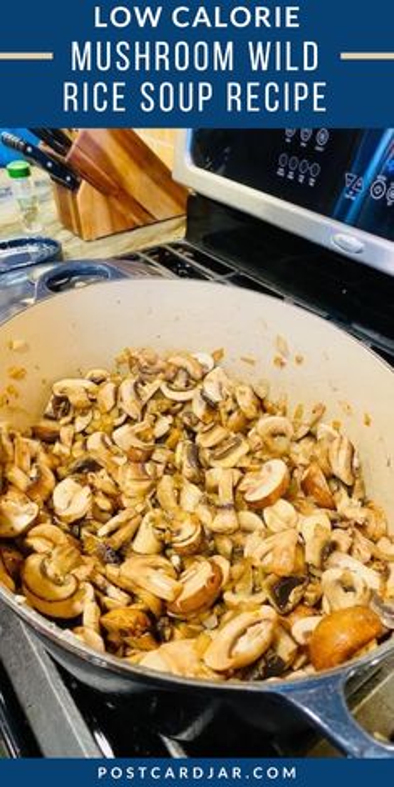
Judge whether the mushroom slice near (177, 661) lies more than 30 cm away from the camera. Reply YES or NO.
YES

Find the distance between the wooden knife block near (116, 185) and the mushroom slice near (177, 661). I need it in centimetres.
Somewhere around 68.3 cm.

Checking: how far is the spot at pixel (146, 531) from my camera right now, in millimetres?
612 mm or so.

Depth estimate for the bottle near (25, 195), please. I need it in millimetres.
Maybe 1021 mm.

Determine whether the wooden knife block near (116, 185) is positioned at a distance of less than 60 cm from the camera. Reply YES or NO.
NO

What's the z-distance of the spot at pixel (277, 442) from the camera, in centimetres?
I'd estimate 69.3 cm.

